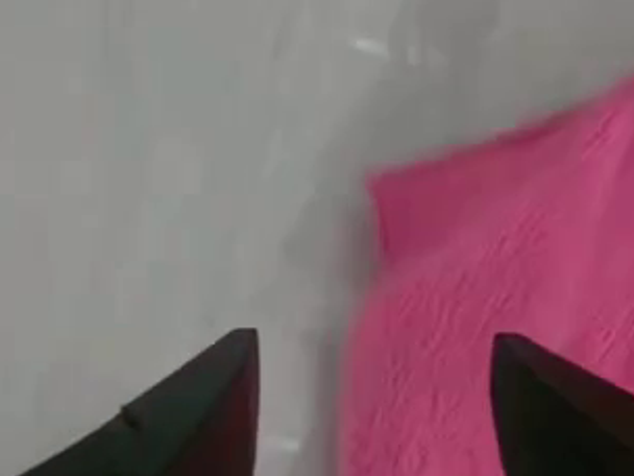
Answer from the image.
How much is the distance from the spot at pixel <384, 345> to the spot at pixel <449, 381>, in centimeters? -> Around 2.1 centimeters.
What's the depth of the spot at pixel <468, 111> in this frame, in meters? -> Around 0.221 meters.
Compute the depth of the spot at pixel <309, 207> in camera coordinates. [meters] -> About 0.198 meters.
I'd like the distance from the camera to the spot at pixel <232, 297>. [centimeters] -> Somewhere near 18.3 centimeters.
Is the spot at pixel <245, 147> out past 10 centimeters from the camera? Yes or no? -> yes
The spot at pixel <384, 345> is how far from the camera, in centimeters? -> About 18.6 centimeters.
